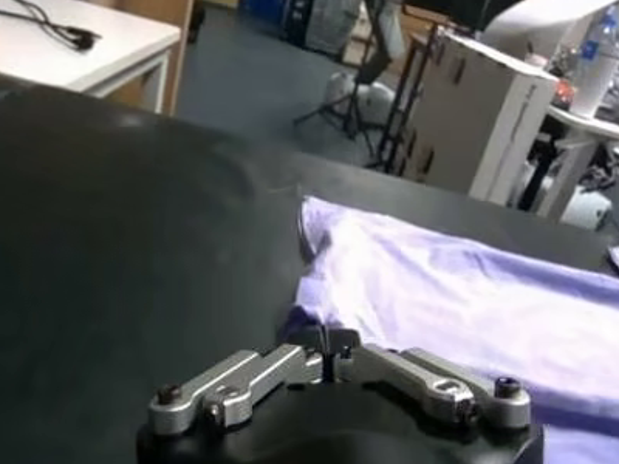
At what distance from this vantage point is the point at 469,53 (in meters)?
1.472

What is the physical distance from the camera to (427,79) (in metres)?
1.828

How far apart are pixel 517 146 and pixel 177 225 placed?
1.105m

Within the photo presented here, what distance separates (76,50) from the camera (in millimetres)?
714

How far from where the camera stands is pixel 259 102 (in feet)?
11.779

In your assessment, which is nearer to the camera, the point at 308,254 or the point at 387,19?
the point at 308,254

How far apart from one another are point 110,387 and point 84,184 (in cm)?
20.2

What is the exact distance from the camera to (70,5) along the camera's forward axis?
962 millimetres

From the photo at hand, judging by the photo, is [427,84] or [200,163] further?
[427,84]

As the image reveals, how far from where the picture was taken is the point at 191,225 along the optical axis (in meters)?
0.379

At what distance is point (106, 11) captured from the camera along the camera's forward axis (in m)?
1.009

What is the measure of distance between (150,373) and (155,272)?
0.083 meters

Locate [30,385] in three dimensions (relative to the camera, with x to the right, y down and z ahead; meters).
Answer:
(-0.125, 0.069, 0.227)

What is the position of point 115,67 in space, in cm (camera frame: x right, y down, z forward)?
(-28.6, -24.3, 73.5)

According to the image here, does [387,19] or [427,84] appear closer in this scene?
[427,84]

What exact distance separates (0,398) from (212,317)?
113mm

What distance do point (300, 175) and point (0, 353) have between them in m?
0.324

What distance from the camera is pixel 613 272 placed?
0.508 m

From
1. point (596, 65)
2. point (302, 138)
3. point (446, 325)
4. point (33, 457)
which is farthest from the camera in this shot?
point (302, 138)

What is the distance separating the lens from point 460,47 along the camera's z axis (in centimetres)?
156.6

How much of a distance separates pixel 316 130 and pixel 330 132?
0.392ft

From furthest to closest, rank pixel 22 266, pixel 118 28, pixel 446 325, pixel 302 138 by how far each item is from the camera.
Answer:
pixel 302 138
pixel 118 28
pixel 446 325
pixel 22 266

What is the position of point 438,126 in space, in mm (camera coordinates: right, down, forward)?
(419, -344, 1640)
